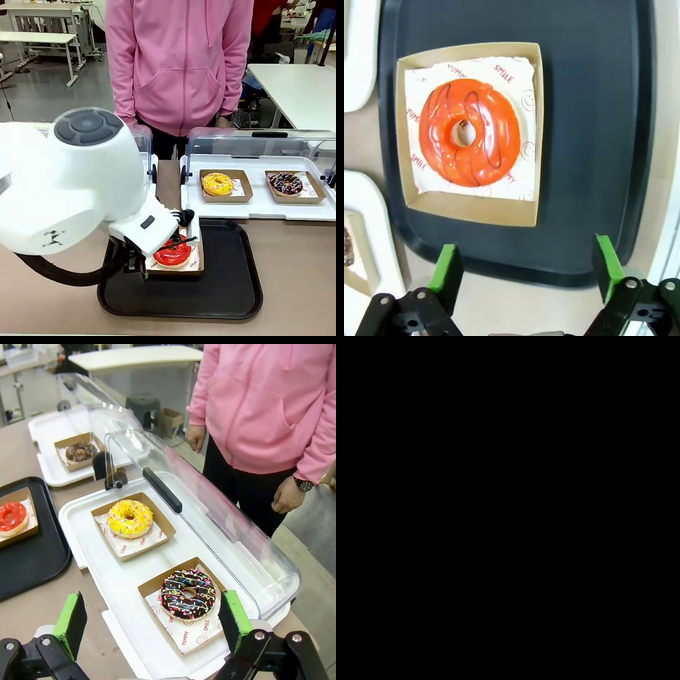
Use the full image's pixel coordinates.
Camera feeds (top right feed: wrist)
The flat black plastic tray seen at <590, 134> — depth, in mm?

215

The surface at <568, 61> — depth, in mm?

204

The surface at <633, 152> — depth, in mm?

208

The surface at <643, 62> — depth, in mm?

184

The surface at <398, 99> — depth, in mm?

221

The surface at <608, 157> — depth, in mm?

215

